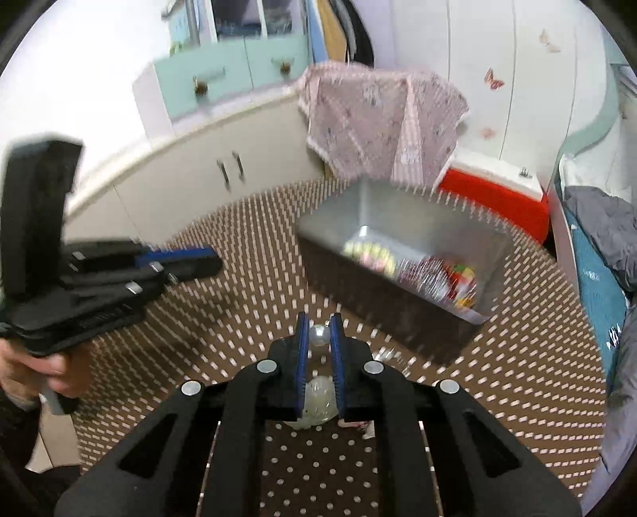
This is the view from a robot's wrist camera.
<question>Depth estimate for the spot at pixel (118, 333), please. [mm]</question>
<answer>That's 191 millimetres.</answer>
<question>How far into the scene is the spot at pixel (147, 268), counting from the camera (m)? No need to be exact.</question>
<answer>Looks like 0.12 metres.</answer>
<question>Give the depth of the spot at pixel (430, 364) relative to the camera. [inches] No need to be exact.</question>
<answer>6 inches, roughly.</answer>
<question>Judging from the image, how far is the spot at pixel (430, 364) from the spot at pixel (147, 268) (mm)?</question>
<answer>Looks like 198 millimetres.</answer>
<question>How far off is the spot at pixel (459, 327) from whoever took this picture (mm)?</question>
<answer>It's roughly 115 millimetres from the lens.</answer>
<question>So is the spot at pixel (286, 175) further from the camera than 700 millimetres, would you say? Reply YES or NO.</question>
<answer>YES</answer>
